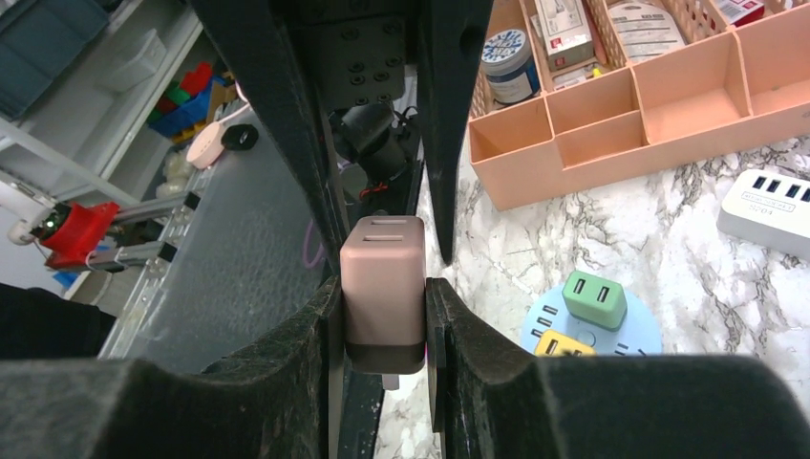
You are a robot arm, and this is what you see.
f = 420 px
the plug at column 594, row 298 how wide About 4.8 centimeters.
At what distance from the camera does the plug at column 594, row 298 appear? It's about 30.6 centimeters away.
